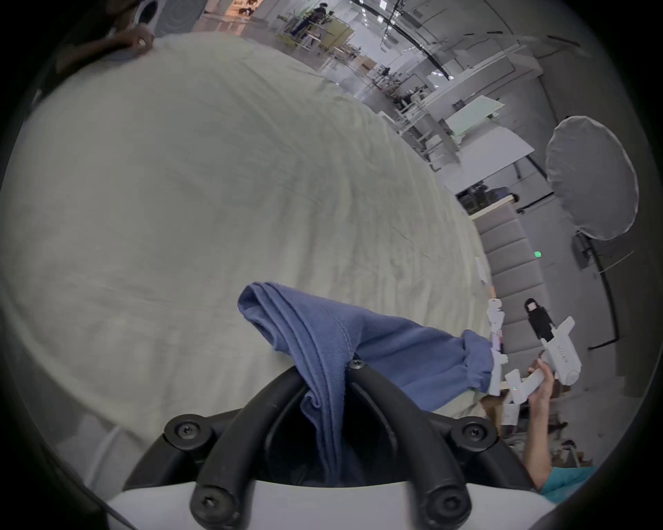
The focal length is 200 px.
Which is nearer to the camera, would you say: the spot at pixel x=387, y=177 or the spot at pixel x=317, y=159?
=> The spot at pixel x=317, y=159.
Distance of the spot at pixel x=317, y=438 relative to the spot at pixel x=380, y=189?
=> 43.4 cm.
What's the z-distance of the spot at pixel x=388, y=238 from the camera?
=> 34.7 cm.
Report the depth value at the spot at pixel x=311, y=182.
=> 27.5 cm.
